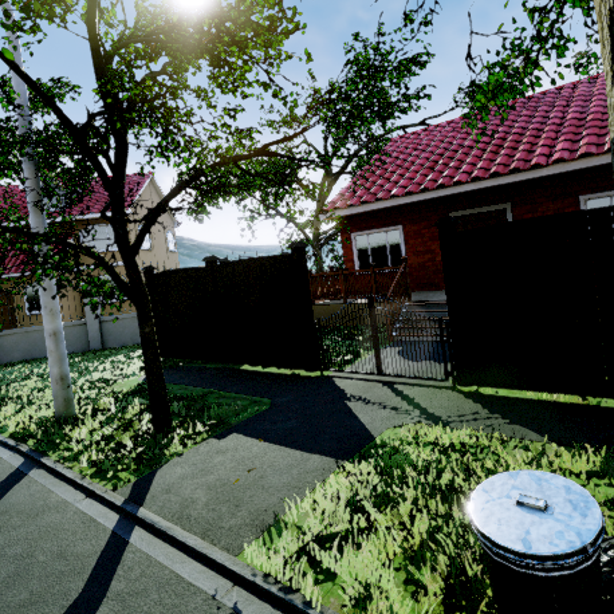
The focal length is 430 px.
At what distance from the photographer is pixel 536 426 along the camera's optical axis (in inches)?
197

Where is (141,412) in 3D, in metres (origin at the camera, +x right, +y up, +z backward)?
(-2.91, -1.83, -8.36)

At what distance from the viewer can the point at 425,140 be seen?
1502cm

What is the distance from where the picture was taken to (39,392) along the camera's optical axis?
11256 mm

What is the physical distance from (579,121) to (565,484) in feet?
37.4

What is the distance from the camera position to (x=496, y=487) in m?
2.54

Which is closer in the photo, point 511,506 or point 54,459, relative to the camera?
point 511,506

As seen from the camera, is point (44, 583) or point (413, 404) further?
point (413, 404)

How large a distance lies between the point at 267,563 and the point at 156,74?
7.65 metres

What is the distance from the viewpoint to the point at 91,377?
39.3ft

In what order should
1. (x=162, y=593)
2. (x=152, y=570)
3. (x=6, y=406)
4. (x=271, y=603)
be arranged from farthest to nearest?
(x=6, y=406) > (x=152, y=570) > (x=162, y=593) > (x=271, y=603)

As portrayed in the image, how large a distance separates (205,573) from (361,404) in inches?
132

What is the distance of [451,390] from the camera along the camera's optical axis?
21.8ft

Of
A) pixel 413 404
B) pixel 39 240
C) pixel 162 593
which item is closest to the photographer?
pixel 162 593

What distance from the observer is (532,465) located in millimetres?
4277

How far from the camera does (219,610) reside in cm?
349

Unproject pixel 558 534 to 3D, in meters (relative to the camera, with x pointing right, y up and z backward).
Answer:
(1.24, -1.10, -2.11)

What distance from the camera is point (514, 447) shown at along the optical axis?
4607 mm

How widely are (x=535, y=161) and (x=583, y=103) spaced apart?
147 inches

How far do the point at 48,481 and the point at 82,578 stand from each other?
8.49ft

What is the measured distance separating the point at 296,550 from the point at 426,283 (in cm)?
1010

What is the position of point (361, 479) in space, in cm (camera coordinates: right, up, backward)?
(61, -178, -471)
